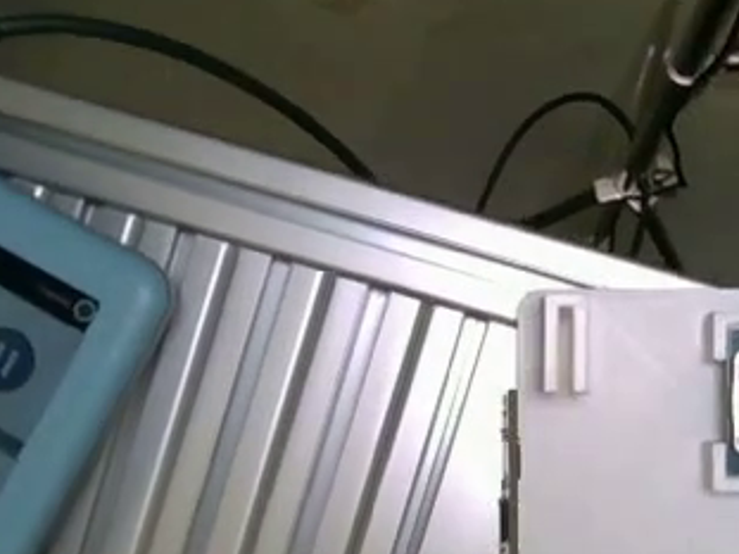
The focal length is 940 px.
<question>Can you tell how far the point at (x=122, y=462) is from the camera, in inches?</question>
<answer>15 inches</answer>
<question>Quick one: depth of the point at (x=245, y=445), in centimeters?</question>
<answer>37 centimeters</answer>
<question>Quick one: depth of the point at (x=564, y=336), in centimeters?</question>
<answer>34 centimeters</answer>
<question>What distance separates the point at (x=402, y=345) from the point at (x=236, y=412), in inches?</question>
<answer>3 inches</answer>
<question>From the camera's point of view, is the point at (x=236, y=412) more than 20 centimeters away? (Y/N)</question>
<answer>Y</answer>
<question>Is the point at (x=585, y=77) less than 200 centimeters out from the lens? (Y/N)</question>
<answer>Y</answer>
